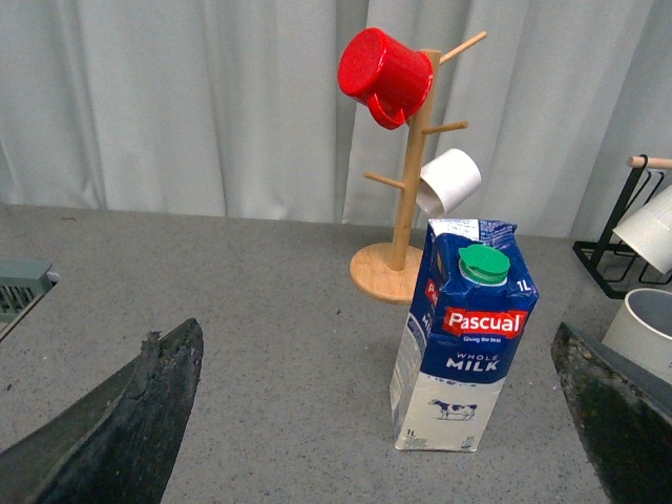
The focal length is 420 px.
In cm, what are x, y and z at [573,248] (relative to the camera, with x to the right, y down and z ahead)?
(39.4, -1.6, 68.7)

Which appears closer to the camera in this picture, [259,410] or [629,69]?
[259,410]

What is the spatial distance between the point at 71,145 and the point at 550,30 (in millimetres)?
724

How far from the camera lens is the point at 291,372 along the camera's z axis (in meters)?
0.442

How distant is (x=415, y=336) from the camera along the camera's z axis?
33.6cm

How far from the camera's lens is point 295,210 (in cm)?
69.9

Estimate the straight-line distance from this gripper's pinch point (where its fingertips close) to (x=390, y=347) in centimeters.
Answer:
39.0

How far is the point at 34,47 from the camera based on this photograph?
58.4 cm

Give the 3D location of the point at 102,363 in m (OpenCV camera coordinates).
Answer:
(-0.243, 0.110, 0.436)

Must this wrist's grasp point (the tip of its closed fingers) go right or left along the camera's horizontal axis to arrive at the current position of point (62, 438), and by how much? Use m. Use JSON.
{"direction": "left", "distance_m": 0.051}

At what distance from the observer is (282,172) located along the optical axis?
666mm

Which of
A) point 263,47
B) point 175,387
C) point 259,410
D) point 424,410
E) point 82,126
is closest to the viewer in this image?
point 175,387

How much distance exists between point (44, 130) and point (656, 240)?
0.873 meters

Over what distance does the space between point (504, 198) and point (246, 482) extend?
56.8cm

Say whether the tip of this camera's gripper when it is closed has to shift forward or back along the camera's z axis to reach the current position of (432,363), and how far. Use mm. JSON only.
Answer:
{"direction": "forward", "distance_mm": 201}

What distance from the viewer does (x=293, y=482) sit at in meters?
0.344

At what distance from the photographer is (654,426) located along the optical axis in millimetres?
71

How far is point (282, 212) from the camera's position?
705 mm

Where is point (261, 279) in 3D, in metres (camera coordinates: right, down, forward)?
(-0.099, 0.029, 0.571)

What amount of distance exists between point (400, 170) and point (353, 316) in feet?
0.821

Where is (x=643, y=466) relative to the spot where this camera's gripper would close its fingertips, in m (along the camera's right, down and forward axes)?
(0.044, 0.019, -0.028)

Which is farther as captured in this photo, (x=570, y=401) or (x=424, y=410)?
(x=424, y=410)

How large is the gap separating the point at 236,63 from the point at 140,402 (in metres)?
0.608

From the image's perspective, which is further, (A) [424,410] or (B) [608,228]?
(B) [608,228]

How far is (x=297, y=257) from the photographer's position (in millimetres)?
619

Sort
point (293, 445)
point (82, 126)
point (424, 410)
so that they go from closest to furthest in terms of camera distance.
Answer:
point (424, 410) → point (293, 445) → point (82, 126)

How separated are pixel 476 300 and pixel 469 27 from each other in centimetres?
42.4
